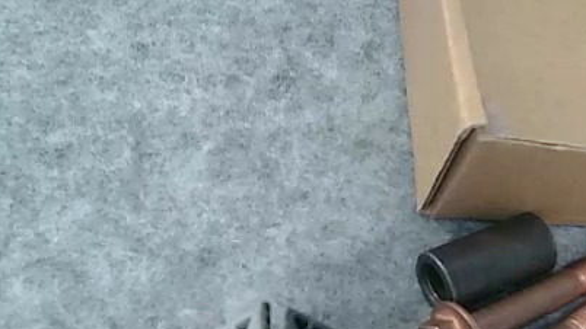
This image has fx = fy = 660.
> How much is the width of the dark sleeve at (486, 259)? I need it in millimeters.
roughly 19 mm
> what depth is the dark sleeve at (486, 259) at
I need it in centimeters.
The camera is 17.1 cm from the dark sleeve at (486, 259).
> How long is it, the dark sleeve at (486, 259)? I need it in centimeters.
I make the dark sleeve at (486, 259) about 3.8 cm.
